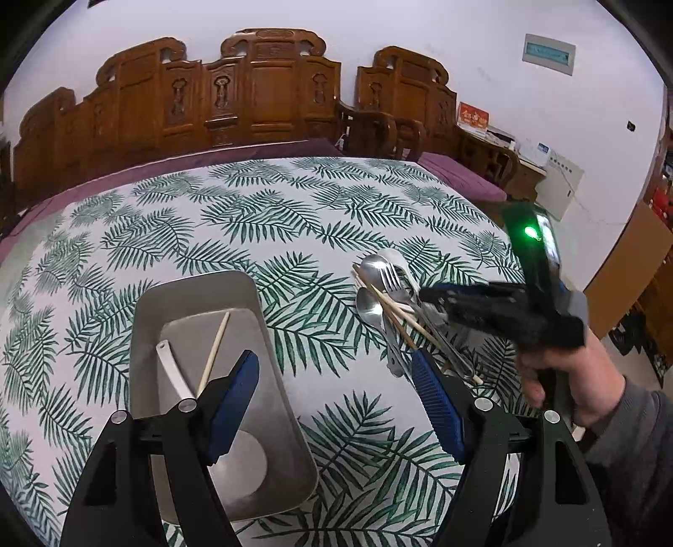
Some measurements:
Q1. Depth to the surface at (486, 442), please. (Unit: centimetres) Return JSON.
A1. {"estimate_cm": 5.7}

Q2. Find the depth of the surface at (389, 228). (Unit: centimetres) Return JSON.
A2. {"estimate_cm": 42.7}

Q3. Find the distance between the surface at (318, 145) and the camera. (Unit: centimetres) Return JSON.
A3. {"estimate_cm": 109.7}

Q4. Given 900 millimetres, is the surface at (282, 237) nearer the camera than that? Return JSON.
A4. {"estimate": true}

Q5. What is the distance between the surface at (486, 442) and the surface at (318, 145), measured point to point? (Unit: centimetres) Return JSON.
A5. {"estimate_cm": 126.6}

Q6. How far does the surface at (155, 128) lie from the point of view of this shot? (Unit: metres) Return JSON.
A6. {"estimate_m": 0.837}

